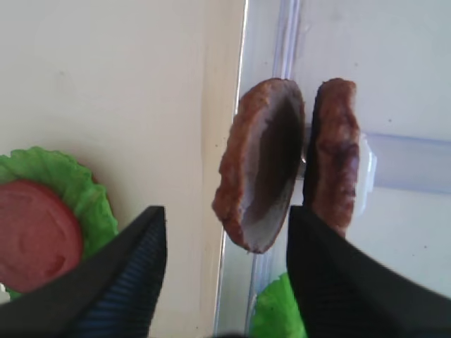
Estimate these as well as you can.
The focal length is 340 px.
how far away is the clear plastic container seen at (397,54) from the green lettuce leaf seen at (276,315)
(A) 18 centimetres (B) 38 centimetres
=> (A)
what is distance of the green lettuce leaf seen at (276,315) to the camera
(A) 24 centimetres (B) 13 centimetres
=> (A)
